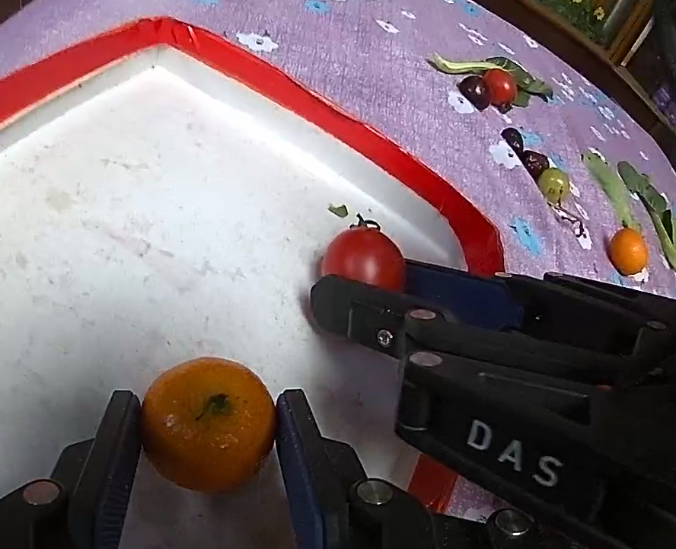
Along the camera's viewing axis, the mandarin at pixel <207, 424> is 0.100 m out.
Between the mandarin at pixel <207, 424> and point <49, 57>, the distance is 0.155 m.
The distance from the camera to point <65, 374> exceeds that to point <48, 534> by 0.058 m.
